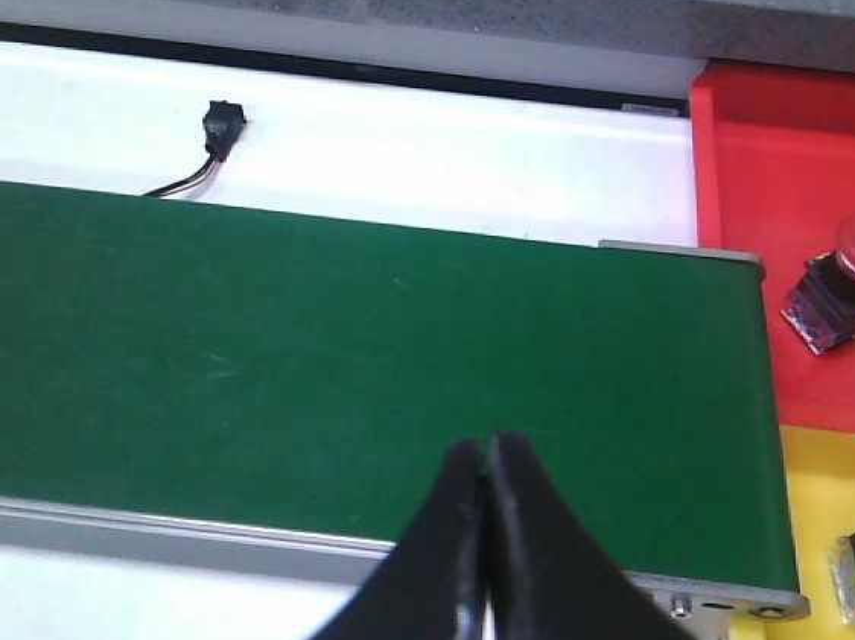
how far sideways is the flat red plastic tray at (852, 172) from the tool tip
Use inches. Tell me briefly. Approximately 9.1 in right.
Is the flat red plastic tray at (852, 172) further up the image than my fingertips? Yes.
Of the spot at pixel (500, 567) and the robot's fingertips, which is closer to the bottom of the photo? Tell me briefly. The spot at pixel (500, 567) is closer to the bottom edge than the robot's fingertips.
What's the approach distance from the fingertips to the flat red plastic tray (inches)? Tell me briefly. The flat red plastic tray is 14.4 in ahead.
